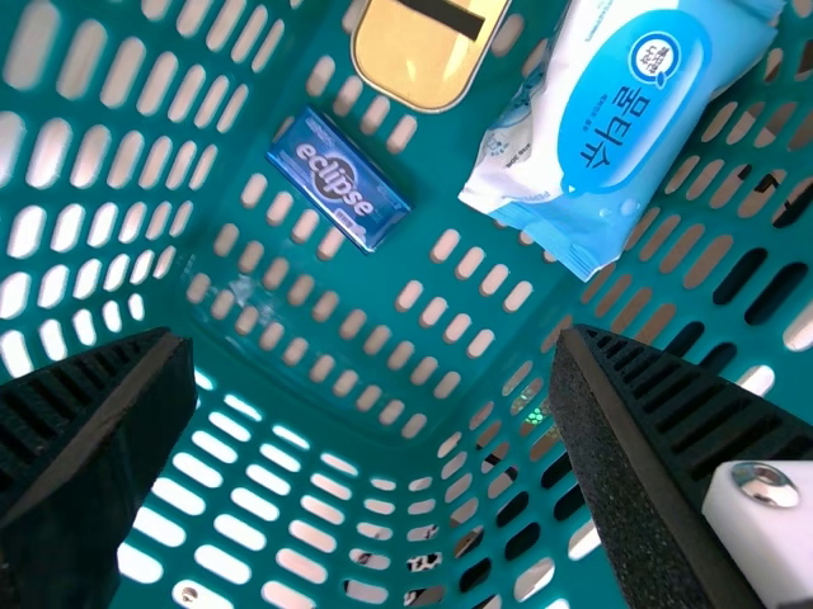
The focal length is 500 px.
(1) Of the left or right border of the picture, which does the wet-wipe pack sit away from?
Solution: left
(2) Cropping away the half of the image with the wet-wipe pack, which half would be kept, left or right?
Solution: left
